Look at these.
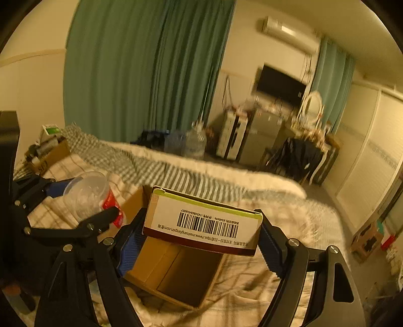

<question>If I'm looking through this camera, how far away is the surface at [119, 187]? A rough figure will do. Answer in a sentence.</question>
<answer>The distance from the camera to the surface at [119, 187] comes out to 405 mm.</answer>
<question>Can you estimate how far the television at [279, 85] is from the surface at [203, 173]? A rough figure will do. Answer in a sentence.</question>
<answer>The distance from the surface at [203, 173] to the television at [279, 85] is 1930 mm.</answer>
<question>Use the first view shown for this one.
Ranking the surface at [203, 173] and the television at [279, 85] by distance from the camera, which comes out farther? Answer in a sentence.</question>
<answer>For the surface at [203, 173] versus the television at [279, 85], the deeper object is the television at [279, 85].</answer>
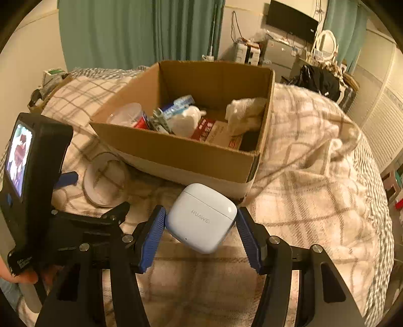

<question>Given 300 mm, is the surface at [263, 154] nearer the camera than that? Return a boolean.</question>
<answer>true</answer>
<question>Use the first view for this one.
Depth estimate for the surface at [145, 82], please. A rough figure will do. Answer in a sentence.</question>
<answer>Relative to the camera, the surface at [145, 82] sits at a depth of 1779 mm.</answer>
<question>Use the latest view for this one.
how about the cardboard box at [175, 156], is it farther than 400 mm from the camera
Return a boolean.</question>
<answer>false</answer>
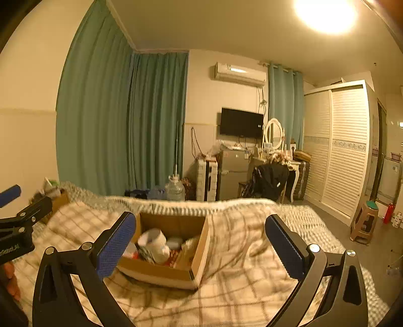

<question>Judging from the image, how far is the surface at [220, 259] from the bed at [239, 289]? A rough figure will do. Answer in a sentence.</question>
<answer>The surface at [220, 259] and the bed at [239, 289] sit about 121 mm from each other.</answer>
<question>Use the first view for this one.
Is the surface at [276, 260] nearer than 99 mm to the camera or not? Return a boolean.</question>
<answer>true</answer>
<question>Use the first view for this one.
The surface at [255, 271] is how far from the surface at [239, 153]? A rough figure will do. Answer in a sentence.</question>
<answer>The distance separating the surface at [239, 153] and the surface at [255, 271] is roughly 1861 mm.</answer>
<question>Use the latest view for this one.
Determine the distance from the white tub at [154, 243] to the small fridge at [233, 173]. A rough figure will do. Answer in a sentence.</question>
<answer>From the white tub at [154, 243] to the small fridge at [233, 173] it is 1894 mm.</answer>
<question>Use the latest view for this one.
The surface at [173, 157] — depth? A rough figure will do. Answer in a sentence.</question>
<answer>The distance from the camera to the surface at [173, 157] is 2450 mm.</answer>
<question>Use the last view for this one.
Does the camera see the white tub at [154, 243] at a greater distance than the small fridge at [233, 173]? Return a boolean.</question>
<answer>false</answer>
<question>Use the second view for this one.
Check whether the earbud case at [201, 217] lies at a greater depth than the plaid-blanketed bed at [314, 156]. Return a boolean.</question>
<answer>false</answer>
